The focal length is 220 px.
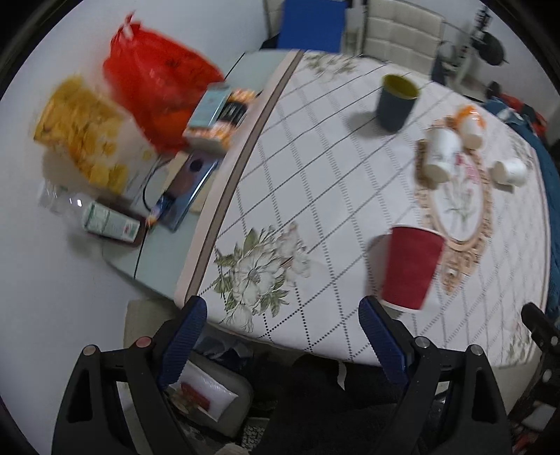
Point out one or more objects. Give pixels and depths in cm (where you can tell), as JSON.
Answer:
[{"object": "dark cup", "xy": [397, 102], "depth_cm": 26.5}, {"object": "patterned tablecloth", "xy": [315, 182], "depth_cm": 34.5}, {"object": "yellow packet", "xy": [84, 133]}, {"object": "red bag", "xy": [154, 95], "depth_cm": 29.2}, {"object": "red paper cup", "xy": [411, 268], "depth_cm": 23.9}]

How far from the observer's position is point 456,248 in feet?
0.94

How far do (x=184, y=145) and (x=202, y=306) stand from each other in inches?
15.56

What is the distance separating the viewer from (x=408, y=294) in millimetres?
238

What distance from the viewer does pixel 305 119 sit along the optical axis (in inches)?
14.76

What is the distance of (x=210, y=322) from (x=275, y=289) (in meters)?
0.13

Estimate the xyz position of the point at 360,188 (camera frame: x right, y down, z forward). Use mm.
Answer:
(131, -82, 332)

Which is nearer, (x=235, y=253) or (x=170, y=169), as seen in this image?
(x=235, y=253)

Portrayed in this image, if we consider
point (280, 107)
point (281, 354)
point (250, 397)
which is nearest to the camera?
point (280, 107)

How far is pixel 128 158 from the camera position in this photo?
33.0cm

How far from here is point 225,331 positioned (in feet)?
1.09

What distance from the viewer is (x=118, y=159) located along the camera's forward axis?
1.005 ft

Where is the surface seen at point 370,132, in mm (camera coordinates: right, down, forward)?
(171, -202, 351)

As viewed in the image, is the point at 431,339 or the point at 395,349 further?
the point at 431,339

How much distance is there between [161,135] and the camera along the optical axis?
358 millimetres

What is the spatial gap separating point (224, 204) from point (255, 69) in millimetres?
400

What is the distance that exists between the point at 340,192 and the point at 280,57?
1.484 feet

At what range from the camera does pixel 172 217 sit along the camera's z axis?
1.197ft
